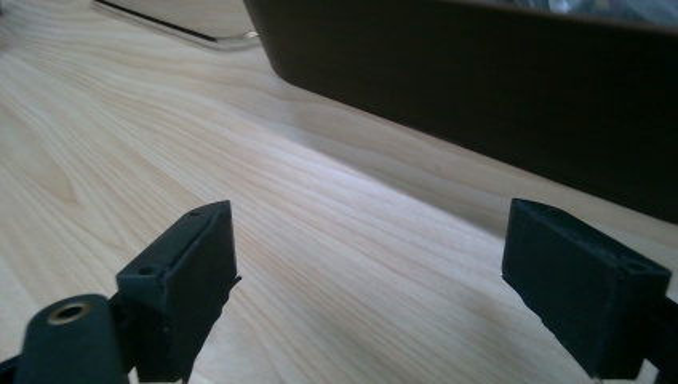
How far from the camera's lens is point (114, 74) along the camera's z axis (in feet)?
0.805

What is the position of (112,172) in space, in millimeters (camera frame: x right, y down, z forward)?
(-123, -11, 188)

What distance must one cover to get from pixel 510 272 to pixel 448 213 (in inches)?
1.78

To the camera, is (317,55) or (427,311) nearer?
(427,311)

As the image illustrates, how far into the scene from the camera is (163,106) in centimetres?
21.1

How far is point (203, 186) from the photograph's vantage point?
169 mm

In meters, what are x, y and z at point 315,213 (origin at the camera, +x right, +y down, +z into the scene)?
(-0.010, 0.009, 0.147)

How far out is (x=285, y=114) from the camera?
0.185 metres

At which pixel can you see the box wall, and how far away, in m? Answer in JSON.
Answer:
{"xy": [480, 88], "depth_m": 0.120}

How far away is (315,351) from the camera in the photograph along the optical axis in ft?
0.386

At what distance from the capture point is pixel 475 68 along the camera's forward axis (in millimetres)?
114

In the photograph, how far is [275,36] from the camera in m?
0.168

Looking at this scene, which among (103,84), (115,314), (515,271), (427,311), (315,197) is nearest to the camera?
(115,314)

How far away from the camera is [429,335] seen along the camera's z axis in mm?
113

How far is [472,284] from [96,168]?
0.200m

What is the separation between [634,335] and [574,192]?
78 millimetres

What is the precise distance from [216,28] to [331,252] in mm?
202

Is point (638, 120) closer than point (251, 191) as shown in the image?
Yes
